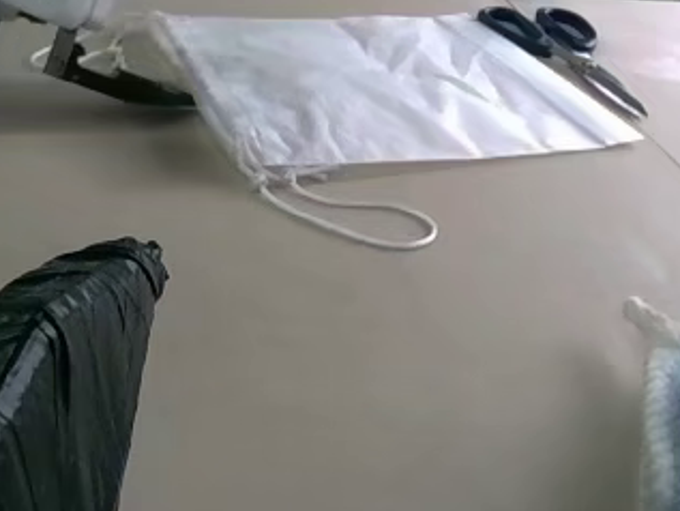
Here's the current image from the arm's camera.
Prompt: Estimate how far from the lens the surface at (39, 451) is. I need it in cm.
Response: roughly 7.0cm

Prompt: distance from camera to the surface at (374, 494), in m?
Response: roughly 0.267m

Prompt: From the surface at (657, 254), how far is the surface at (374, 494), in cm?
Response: roughly 20.5cm

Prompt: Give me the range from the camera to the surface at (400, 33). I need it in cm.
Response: roughly 59.7cm

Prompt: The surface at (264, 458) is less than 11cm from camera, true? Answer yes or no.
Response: no

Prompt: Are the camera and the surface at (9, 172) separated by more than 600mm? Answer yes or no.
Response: no

